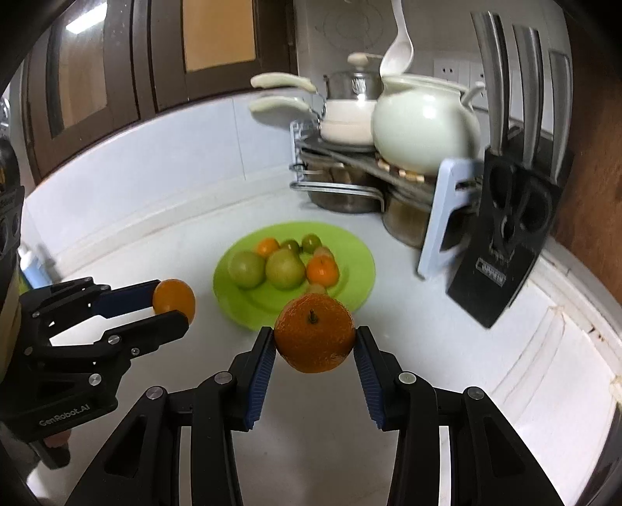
The width across the brown fruit seen at <314, 329> works out to 3.8 centimeters.
Looking at the brown fruit seen at <314, 329> and the green fruit seen at <247, 267>, what sits nearer the lens is the brown fruit.
The distance between the lens and the green plate seen at <255, 308> is 28.0 centimeters.
